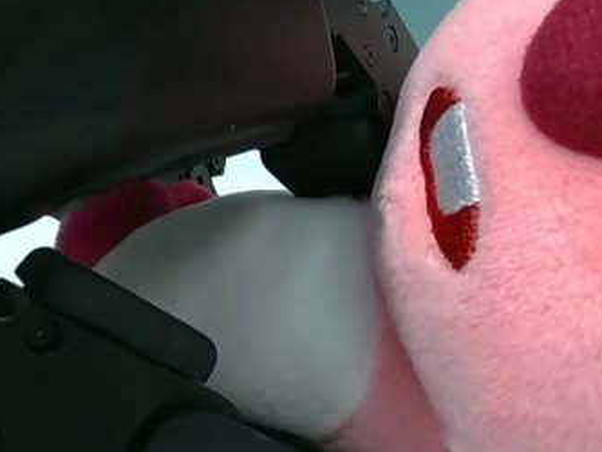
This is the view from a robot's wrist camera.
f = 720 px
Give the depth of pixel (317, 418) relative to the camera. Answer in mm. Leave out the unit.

93

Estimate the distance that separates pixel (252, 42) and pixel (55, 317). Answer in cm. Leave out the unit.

3.6

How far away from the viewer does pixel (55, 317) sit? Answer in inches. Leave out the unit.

3.0

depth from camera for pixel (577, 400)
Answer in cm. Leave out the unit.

6.9

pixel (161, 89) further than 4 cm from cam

yep

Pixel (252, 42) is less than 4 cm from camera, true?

nope

